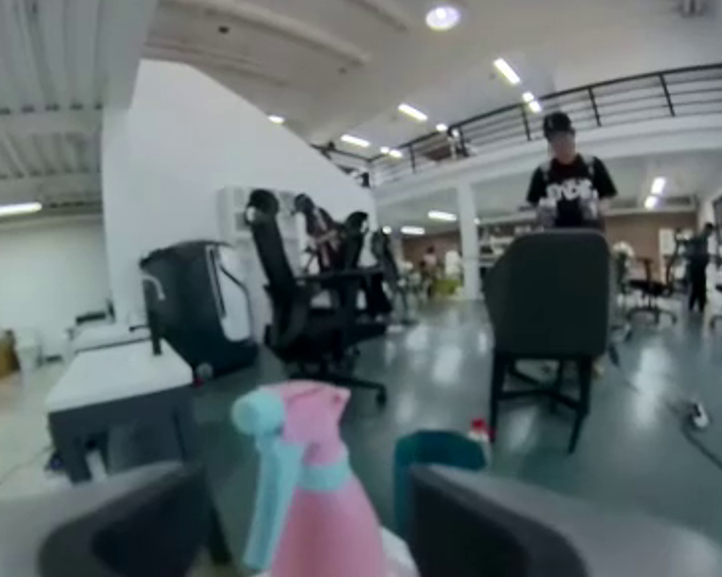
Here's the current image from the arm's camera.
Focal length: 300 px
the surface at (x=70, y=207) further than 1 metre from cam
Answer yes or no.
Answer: Yes.
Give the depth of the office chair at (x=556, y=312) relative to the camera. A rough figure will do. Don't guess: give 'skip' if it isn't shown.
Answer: 0.9 metres.
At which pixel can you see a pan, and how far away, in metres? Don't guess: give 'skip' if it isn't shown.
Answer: skip
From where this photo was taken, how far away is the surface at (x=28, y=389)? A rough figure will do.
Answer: 2.1 metres.
